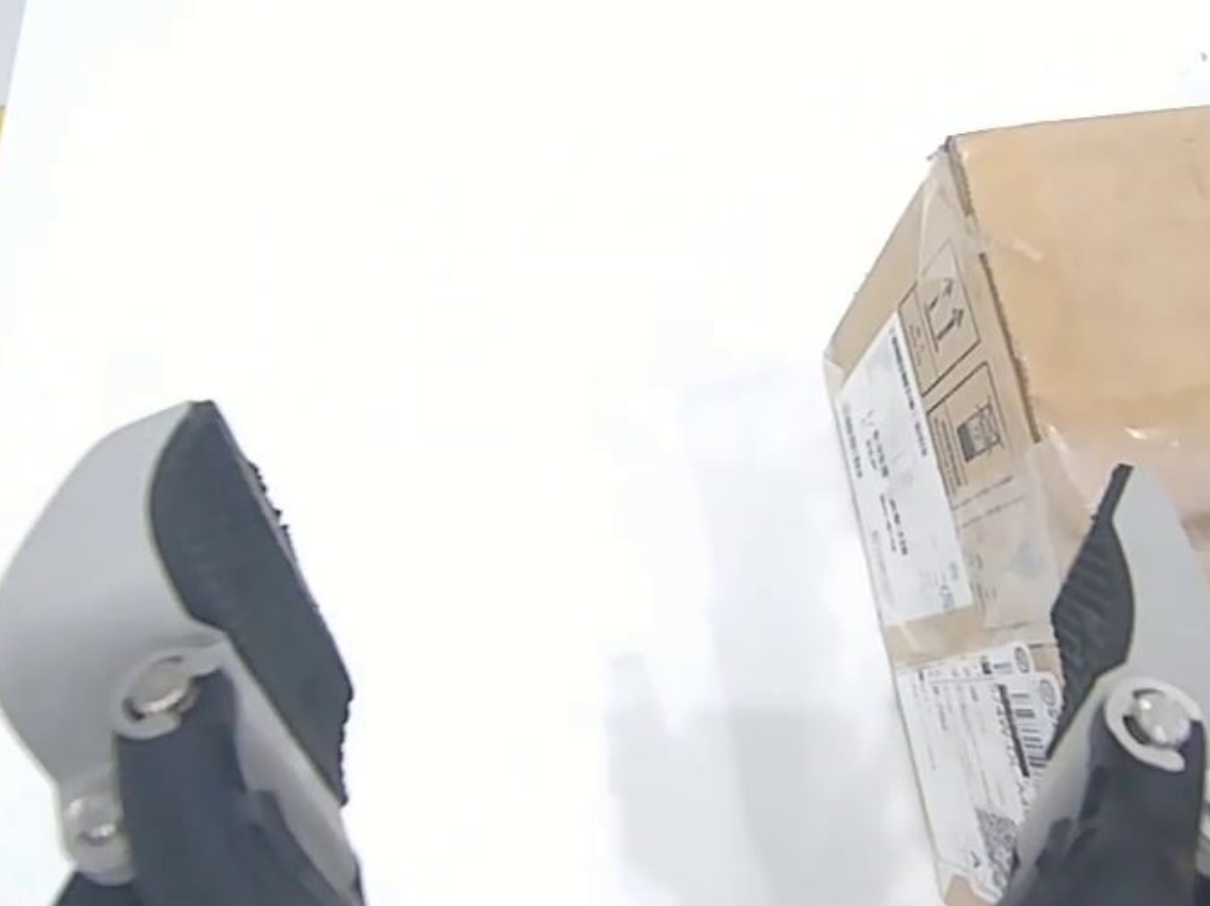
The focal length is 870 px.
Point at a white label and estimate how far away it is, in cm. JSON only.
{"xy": [918, 565], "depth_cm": 31.3}
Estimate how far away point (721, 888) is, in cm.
33.4
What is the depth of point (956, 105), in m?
0.445
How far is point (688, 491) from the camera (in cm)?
37.8
